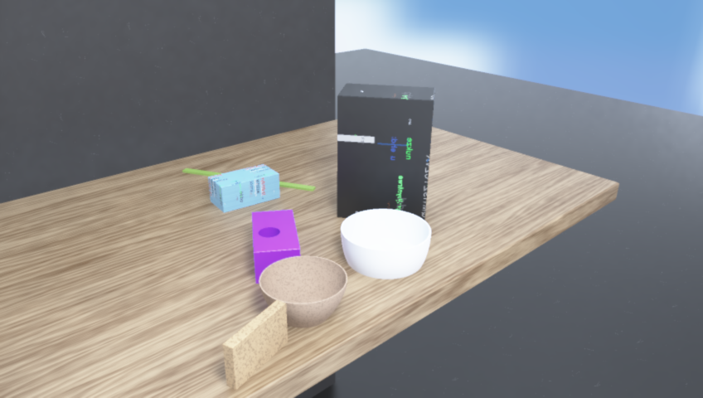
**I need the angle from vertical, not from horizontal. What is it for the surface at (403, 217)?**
3°.

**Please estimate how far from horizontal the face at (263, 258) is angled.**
90°.

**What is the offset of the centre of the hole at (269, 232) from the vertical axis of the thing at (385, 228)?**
5 inches.

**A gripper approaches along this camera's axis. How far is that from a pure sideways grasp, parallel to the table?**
25°.

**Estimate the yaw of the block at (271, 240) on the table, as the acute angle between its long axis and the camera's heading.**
11°.

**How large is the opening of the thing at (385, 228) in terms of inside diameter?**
4 inches.

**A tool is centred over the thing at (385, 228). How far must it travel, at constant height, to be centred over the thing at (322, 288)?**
5 inches.

